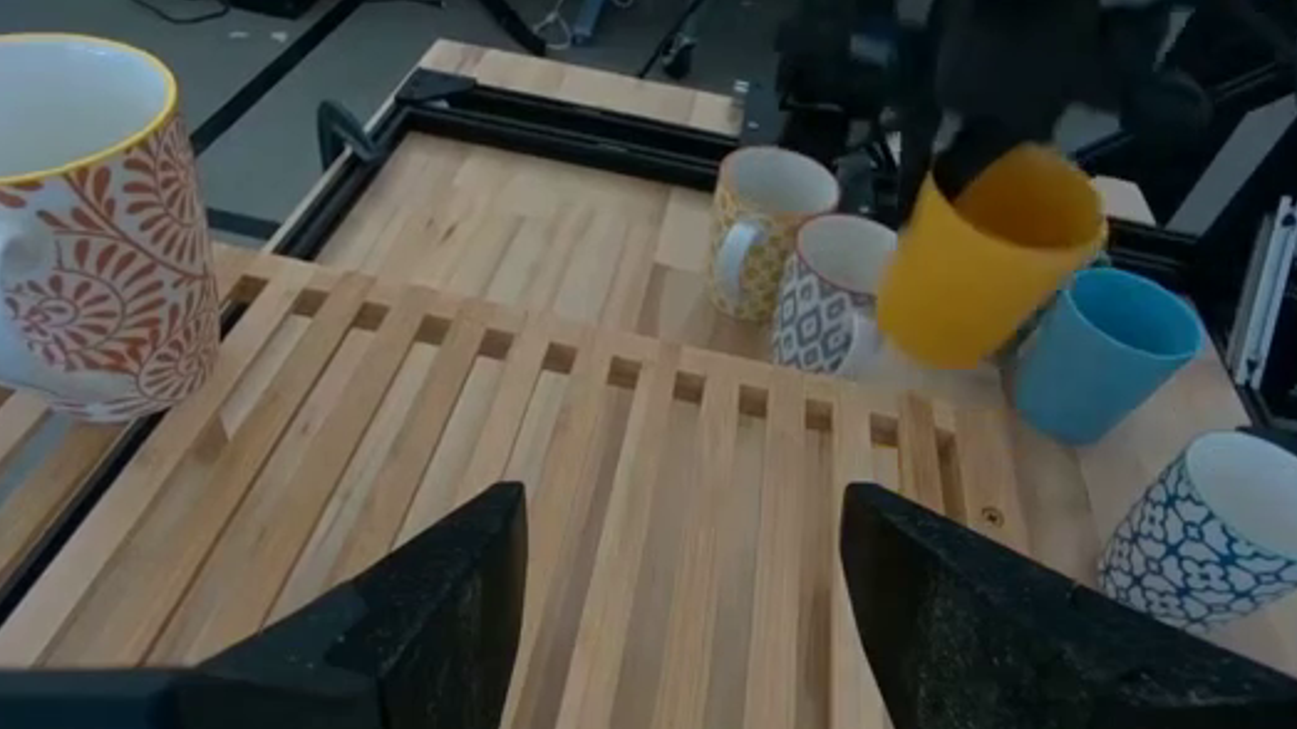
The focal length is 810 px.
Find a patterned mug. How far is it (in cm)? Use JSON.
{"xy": [38, 219], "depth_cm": 20.9}
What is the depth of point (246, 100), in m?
2.181
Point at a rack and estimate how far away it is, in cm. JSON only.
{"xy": [574, 479], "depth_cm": 28.8}
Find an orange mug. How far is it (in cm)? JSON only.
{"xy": [990, 251], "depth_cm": 37.1}
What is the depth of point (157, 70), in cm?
24.4
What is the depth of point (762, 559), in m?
0.273
